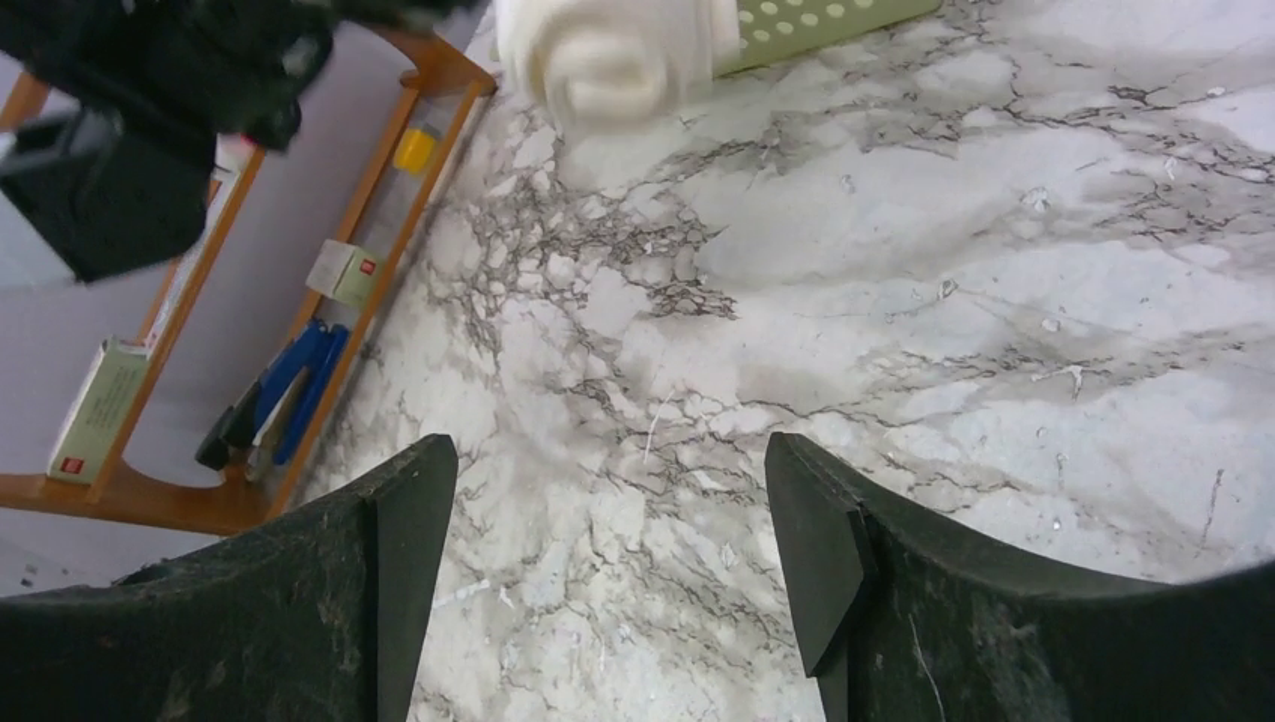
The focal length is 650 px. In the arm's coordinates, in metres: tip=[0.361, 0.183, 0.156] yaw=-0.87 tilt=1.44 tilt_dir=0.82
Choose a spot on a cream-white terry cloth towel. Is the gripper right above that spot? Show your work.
Cream-white terry cloth towel: pixel (608, 59)
Spot straight below the gripper: (875, 554)
Error right in the image ≈ 0.015 m (measured parallel to the ground, though from here the point appears left of the landing spot)
Error up in the image ≈ 0.103 m
Image right, in the arm's axes = (cos(yaw), sin(yaw)) = (cos(-0.87), sin(-0.87)) = (0.645, -0.764)
Image up, in the arm's axes = (-sin(yaw), cos(yaw)) = (0.764, 0.645)
Move = error right × image right + error up × image up = 0.015 × (0.645, -0.764) + 0.103 × (0.764, 0.645) = (0.088, 0.055) m
New position = tip + move = (0.361, 0.183) + (0.088, 0.055) = (0.449, 0.238) m
Length of the move = √(0.088² + 0.055²) = 0.104 m
Lined up (within 0.02 m)? 0.104 ≥ 0.02, so no
